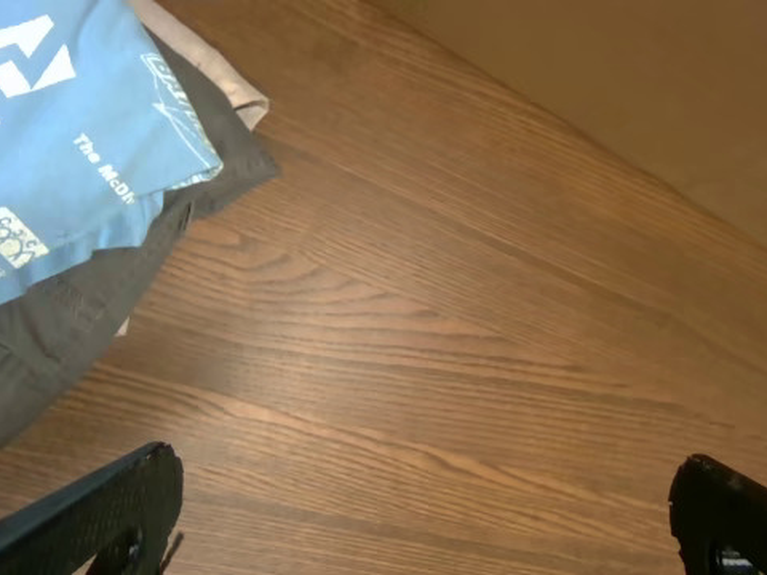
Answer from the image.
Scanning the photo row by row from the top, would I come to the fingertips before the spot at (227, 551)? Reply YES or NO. YES.
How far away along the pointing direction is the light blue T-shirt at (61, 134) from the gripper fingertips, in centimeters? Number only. 22.4
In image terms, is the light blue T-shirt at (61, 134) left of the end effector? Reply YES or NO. YES.
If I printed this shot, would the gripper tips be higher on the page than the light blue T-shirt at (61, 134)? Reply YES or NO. NO.
